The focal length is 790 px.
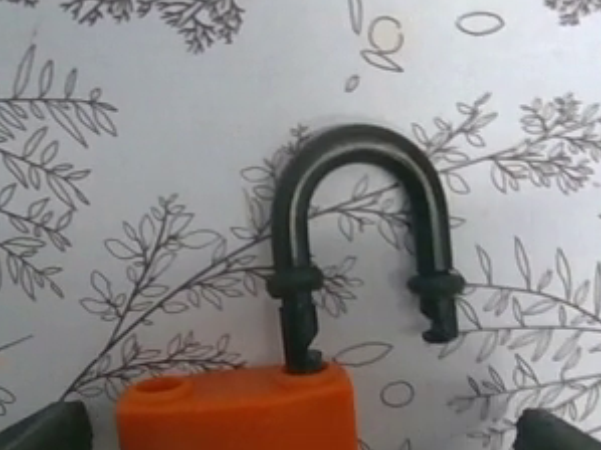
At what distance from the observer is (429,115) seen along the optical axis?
0.470 ft

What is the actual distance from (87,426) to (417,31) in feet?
0.31

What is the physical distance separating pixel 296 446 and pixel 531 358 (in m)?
0.05

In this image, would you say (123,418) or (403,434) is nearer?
(123,418)

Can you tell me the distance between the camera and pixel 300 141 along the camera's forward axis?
0.466ft

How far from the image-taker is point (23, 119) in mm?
137

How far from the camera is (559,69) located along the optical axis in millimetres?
144

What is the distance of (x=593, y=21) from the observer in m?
0.14

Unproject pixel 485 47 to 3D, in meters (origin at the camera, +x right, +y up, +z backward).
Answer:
(0.032, 0.031, -0.142)

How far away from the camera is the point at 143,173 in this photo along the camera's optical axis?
141 mm

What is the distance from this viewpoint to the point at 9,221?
0.460 feet

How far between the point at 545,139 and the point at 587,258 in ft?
0.08

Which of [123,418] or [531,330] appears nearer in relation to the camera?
[123,418]

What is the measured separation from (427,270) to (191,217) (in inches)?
1.72

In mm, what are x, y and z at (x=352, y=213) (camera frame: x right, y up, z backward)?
(10, 2, -145)

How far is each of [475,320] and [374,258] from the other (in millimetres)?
24

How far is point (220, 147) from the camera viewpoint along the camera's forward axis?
0.463 feet

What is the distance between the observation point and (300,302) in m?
0.14

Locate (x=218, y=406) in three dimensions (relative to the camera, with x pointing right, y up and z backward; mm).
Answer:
(-14, -31, -130)
